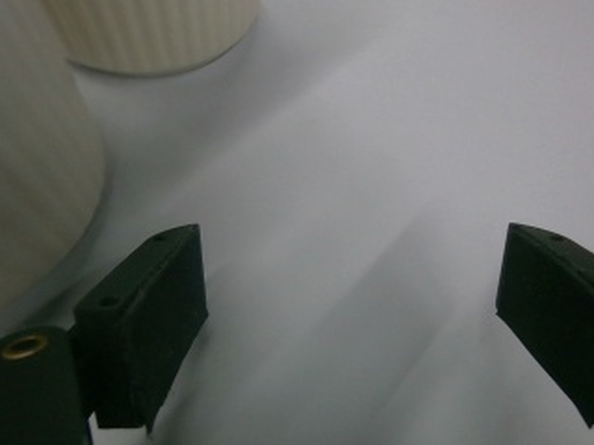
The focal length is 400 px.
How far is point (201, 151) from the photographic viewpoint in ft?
0.442

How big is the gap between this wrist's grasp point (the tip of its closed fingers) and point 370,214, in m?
0.023

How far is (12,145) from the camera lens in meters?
0.081

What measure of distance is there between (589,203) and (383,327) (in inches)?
3.70

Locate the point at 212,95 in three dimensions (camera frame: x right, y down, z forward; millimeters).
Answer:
(-30, -45, 145)

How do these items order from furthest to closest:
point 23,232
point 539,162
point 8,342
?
point 539,162 > point 23,232 > point 8,342

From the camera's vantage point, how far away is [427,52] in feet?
0.549

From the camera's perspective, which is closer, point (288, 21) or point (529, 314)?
point (529, 314)

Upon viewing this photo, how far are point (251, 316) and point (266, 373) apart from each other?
0.016 meters

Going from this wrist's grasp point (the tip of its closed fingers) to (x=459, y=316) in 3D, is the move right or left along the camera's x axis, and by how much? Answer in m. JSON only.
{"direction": "right", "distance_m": 0.035}

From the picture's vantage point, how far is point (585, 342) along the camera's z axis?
0.218 feet

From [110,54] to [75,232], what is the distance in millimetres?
59

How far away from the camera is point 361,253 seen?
0.125 meters

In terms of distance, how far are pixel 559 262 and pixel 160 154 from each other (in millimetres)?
115

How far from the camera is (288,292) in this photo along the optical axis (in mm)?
118

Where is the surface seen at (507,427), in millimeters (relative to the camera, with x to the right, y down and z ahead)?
(57, 56, 107)

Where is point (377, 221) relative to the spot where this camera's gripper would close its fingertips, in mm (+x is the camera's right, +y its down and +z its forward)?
(12, -8, 17)

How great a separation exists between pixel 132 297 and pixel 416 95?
5.19 inches

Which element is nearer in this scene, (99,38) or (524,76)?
(99,38)

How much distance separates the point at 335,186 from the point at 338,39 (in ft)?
0.229

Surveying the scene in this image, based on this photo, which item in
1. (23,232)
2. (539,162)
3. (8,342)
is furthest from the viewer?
(539,162)

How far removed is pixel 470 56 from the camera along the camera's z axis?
169 mm

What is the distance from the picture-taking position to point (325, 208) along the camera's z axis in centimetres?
13.1

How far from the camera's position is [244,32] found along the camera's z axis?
0.151 metres

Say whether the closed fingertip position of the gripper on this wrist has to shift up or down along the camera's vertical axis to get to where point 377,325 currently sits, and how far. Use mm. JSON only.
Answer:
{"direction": "down", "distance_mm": 22}

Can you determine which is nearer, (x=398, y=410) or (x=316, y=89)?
(x=398, y=410)

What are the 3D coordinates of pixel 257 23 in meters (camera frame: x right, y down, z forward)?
(-0.016, -0.081, 0.163)
